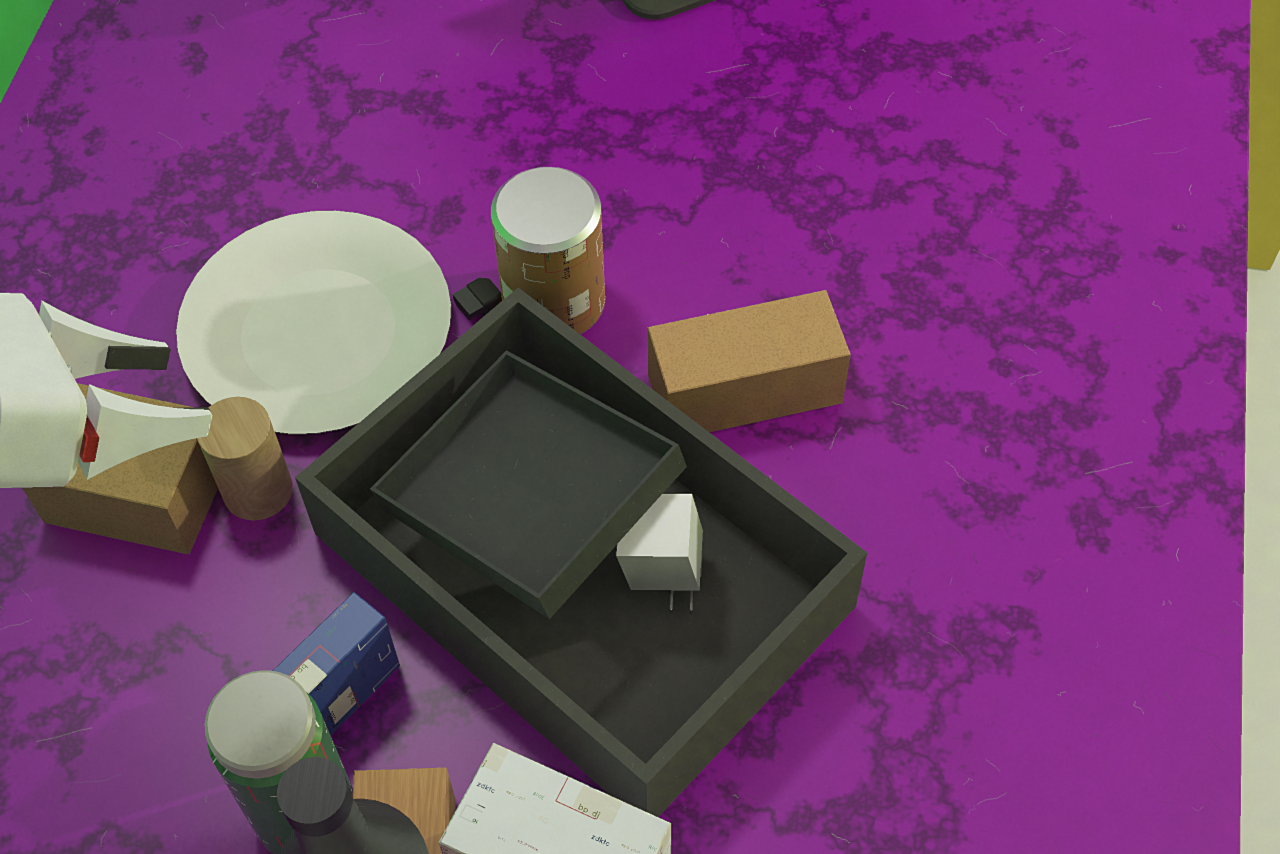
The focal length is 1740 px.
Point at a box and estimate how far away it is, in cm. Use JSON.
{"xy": [343, 660], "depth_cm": 103.8}
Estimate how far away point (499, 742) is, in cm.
108.2
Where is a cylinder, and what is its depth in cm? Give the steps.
Pixel: (246, 459)
Opposite edges: (211, 472), (278, 445)
Size in pixels = √((278 − 211)² + (472 − 445)²) = 72 px
Real size ≈ 4.5 cm
Distance from the camera = focal length × real size ÷ size in pixels = 1740 × 4.5 ÷ 72 = 108.8 cm
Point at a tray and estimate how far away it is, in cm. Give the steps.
Pixel: (529, 481)
Opposite edges: (456, 557), (597, 401)
Size in pixels = √((597 − 456)² + (557 − 401)²) = 210 px
Real size ≈ 13.7 cm
Distance from the camera = focal length × real size ÷ size in pixels = 1740 × 13.7 ÷ 210 = 113.5 cm
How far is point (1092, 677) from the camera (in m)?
1.101
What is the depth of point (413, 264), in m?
1.260
